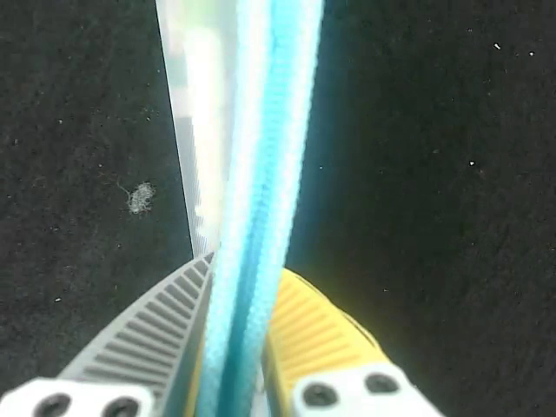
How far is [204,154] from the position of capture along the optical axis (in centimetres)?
17.6

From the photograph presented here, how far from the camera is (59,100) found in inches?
6.78

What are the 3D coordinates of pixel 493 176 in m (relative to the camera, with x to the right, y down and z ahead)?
(0.124, -0.014, 0.218)

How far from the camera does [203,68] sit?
171 mm

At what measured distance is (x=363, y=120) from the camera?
19.9cm

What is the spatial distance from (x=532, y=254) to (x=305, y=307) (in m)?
0.20

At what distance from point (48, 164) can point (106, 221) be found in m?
0.04

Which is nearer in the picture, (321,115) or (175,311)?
(175,311)

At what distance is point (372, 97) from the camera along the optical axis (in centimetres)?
19.8

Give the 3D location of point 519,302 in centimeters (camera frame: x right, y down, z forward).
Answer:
(15.1, 6.0, 23.9)

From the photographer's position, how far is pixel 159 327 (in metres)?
0.10

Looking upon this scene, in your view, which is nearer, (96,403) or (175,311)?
(96,403)

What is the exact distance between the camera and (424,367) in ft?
0.77

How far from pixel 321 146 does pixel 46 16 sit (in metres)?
0.13

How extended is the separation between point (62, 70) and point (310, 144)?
11.6cm

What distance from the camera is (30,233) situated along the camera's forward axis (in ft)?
0.59

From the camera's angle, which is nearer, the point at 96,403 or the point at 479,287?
the point at 96,403
